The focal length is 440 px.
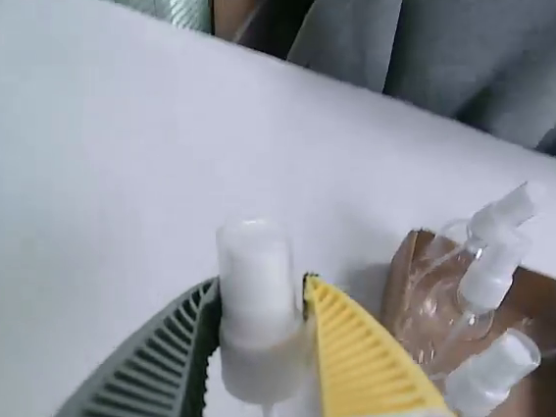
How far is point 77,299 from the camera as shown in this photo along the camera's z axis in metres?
0.30

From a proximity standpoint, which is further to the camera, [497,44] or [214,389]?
[497,44]

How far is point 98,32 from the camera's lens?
1.304 ft

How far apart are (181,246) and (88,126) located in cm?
12.7

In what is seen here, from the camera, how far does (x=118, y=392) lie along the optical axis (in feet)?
0.26

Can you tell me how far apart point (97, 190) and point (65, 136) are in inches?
2.17

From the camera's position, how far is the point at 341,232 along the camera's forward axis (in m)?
0.36

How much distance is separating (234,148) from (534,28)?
27.1 centimetres

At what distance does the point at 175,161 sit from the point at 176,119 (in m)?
0.04

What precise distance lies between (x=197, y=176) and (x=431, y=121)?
0.764ft

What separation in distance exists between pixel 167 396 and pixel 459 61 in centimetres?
42.7

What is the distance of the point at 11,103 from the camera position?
0.35 m

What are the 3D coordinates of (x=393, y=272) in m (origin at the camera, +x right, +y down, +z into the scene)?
(0.086, 0.047, 0.336)

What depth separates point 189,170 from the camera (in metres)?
0.36

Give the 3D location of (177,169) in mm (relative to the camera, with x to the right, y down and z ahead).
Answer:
(-81, -32, 356)

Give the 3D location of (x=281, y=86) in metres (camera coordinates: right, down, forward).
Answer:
(0.004, -0.114, 0.415)

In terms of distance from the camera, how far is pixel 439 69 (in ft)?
1.43

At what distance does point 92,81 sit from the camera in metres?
0.37

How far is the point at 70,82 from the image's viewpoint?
0.37 m
